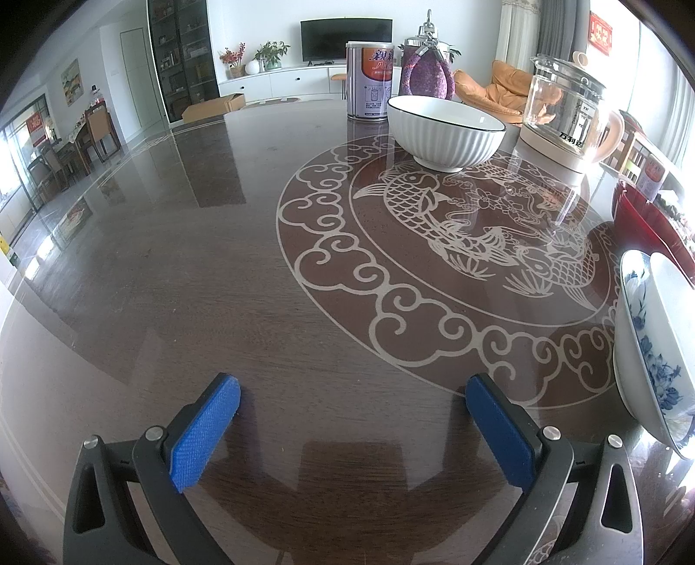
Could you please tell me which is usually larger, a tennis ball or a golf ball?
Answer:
A tennis ball is larger than a golf ball.
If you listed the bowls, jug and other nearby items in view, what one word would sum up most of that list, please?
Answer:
Tableware
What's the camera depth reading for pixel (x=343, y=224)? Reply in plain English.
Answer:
0.178 metres from the camera.
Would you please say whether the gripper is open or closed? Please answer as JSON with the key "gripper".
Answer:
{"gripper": "open"}
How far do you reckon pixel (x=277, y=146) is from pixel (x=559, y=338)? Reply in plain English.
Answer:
0.323 metres or so.
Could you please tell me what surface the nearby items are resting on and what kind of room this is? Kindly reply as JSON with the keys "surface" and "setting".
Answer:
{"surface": "glossy brown table with a decorative pattern", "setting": "living room"}
